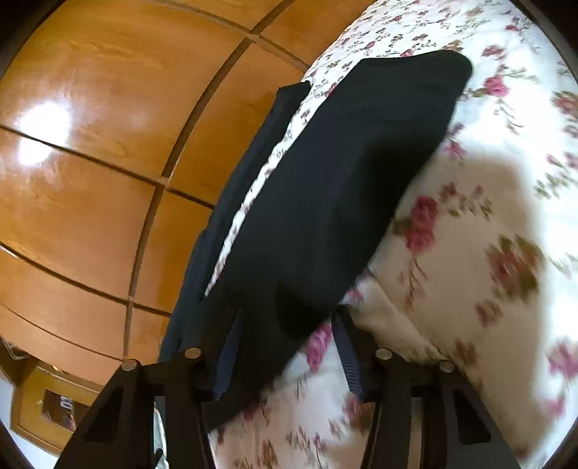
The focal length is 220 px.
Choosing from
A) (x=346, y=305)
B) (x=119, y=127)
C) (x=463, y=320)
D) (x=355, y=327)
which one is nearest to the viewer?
(x=463, y=320)

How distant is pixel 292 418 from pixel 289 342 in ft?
0.172

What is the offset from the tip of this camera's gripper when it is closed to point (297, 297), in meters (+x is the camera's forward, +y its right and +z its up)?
(0.012, 0.006, 0.006)

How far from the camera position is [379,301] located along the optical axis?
0.099m

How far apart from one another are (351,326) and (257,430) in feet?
0.423

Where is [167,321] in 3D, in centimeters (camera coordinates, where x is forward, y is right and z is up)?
(62.4, -39.2, -23.3)

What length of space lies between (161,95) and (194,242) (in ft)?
1.178

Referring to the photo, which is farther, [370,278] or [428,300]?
[370,278]

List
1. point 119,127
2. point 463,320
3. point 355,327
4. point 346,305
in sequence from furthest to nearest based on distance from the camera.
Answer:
point 119,127
point 346,305
point 355,327
point 463,320

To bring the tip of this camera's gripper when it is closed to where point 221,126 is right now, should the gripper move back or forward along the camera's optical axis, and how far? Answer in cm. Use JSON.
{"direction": "forward", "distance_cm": 26.5}

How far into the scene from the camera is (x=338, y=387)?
0.316ft

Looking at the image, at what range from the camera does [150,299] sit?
562 millimetres

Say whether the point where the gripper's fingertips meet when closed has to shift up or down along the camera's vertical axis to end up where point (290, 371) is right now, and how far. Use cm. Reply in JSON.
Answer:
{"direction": "down", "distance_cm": 4.3}

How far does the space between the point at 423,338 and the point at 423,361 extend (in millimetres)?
10

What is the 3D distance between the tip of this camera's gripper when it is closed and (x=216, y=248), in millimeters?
253

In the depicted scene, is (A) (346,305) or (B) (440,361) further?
(A) (346,305)

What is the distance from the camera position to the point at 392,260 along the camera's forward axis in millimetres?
99

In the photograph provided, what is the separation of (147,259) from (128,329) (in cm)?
32.3

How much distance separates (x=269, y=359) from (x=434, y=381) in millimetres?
115

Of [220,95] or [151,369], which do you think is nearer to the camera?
[151,369]

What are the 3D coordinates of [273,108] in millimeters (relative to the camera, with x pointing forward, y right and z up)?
(350, -26, 261)

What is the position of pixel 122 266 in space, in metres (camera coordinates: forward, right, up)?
(0.479, -0.444, -0.043)

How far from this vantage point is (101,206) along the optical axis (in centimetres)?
38.1

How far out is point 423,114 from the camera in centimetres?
10.0

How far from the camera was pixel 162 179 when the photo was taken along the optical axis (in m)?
0.412

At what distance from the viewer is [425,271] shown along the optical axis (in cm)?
8.4

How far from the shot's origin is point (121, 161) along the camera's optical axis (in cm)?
35.2
